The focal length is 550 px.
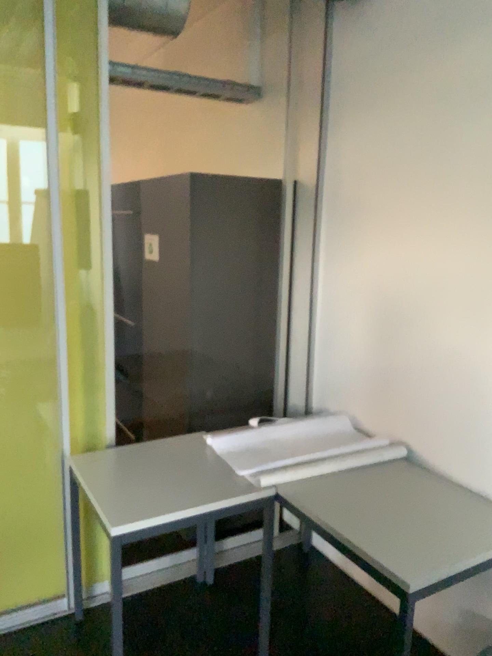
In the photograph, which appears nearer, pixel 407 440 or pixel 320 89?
pixel 407 440

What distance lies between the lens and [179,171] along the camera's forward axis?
161 inches

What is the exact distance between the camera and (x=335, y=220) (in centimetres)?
259

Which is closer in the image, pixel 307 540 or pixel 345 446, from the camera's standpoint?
pixel 345 446

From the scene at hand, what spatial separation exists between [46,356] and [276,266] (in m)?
1.22

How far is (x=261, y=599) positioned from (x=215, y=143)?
8.80 feet

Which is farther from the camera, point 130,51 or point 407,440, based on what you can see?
point 130,51

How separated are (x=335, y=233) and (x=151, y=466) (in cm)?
134

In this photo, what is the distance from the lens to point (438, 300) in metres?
2.09

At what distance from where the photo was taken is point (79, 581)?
240 centimetres

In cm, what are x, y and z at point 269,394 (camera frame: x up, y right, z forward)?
(-40, 13, 300)

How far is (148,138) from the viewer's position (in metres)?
4.70

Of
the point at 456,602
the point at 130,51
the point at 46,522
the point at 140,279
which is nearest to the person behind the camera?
the point at 456,602

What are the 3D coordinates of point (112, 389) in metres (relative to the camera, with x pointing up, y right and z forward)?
(-0.34, -0.65, 2.69)

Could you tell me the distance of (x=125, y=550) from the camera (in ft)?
9.16

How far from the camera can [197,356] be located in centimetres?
274

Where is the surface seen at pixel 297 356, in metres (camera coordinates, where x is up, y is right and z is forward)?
(-0.19, 0.28, 2.95)

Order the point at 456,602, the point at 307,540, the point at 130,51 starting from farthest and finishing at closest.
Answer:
1. the point at 130,51
2. the point at 307,540
3. the point at 456,602

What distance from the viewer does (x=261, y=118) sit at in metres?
3.11

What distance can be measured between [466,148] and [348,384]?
115 centimetres

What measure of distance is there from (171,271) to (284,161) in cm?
79

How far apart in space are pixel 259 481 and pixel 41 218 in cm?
128

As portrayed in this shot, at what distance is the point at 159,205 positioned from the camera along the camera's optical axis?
2.92 metres
